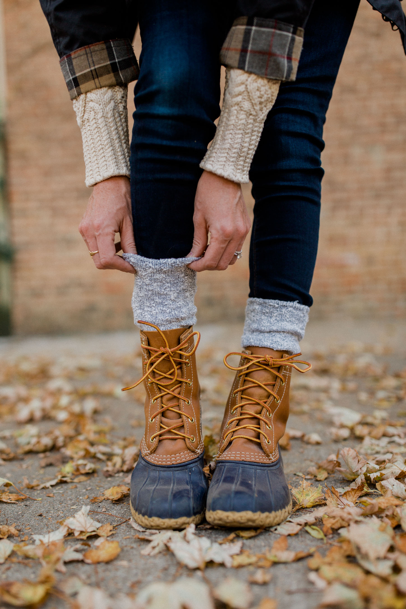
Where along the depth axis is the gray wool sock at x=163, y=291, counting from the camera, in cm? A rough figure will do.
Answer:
86 cm
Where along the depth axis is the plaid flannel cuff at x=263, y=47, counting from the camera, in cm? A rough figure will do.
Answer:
78 cm
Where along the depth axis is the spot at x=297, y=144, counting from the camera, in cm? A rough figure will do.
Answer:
89 cm
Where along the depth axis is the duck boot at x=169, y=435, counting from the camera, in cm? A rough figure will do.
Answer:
86 cm
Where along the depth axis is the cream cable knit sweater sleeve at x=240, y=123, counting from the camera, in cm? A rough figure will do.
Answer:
81 cm
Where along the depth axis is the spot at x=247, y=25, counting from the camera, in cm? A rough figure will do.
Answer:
79 cm
